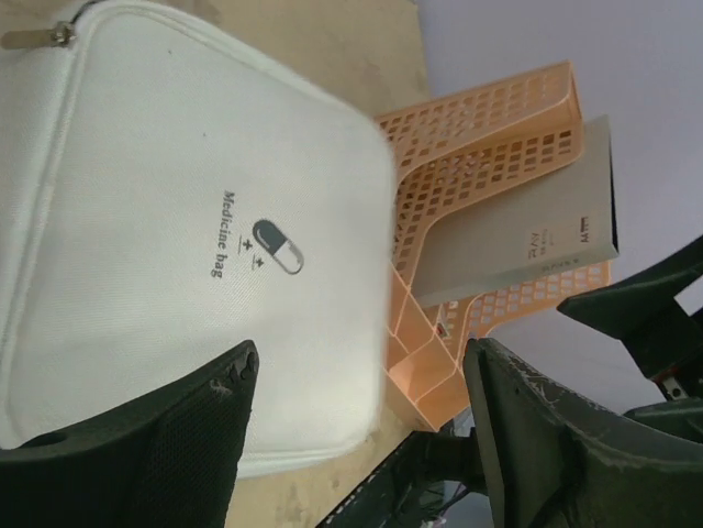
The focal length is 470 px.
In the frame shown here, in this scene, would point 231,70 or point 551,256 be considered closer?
point 231,70

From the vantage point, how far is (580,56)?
770 mm

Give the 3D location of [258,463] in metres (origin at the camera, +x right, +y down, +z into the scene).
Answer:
(-0.054, 0.117, 0.282)

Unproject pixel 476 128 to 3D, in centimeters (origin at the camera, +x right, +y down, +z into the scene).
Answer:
(14.5, -15.7, 53.8)

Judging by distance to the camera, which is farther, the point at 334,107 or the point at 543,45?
the point at 543,45

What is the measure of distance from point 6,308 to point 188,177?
106 mm

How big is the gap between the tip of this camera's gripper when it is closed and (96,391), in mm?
152

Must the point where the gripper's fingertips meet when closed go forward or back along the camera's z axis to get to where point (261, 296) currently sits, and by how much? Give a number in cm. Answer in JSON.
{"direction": "forward", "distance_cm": 14.4}

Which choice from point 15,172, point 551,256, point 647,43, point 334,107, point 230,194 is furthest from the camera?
point 647,43

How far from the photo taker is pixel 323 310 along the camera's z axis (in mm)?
324

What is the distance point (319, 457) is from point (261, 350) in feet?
0.28

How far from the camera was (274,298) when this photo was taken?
29.8 cm

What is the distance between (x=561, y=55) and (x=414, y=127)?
0.38 meters

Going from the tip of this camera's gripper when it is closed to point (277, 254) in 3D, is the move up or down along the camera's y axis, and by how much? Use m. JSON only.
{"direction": "up", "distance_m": 0.032}

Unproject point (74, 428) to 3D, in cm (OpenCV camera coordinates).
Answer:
(-4.5, 2.7, 8.0)

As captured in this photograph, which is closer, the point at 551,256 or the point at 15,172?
the point at 15,172

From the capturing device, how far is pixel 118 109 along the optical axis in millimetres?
258

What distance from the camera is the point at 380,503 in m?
0.59

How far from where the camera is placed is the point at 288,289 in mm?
305

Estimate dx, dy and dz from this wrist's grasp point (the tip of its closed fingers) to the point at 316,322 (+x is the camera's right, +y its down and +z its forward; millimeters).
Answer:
(-29, 13, 171)

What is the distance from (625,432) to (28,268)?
239mm

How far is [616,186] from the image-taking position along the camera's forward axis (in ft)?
2.51

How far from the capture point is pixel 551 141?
0.58 m

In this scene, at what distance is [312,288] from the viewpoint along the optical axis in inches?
12.59

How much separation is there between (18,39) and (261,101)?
0.415 feet

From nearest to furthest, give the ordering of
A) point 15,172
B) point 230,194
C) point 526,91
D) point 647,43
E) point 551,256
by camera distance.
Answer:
point 15,172 → point 230,194 → point 551,256 → point 526,91 → point 647,43

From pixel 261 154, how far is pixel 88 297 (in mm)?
132
